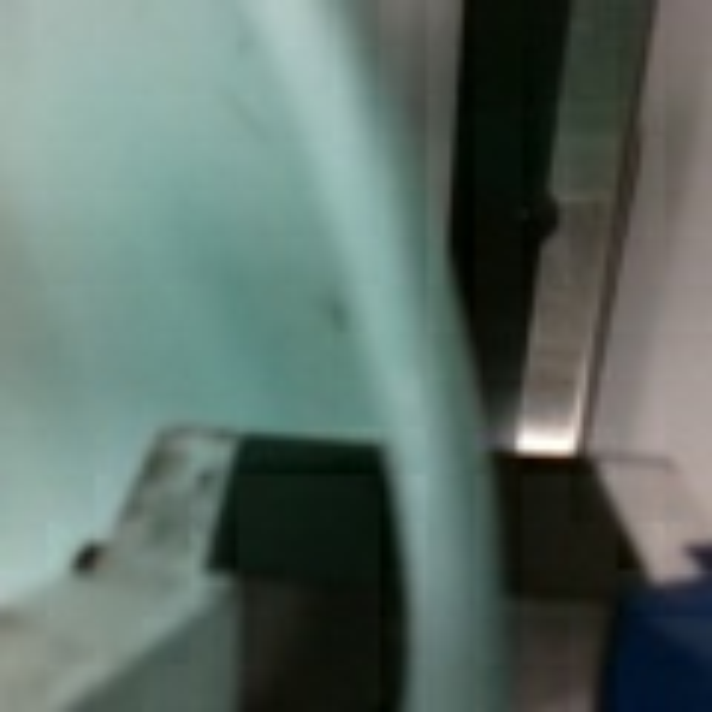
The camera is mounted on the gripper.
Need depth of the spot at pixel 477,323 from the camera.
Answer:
168 millimeters
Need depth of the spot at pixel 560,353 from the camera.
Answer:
165 millimeters
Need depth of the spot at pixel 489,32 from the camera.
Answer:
143 millimeters
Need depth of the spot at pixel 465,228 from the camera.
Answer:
159 millimeters
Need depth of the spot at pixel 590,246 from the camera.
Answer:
153 millimeters
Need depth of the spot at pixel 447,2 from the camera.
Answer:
162 millimeters
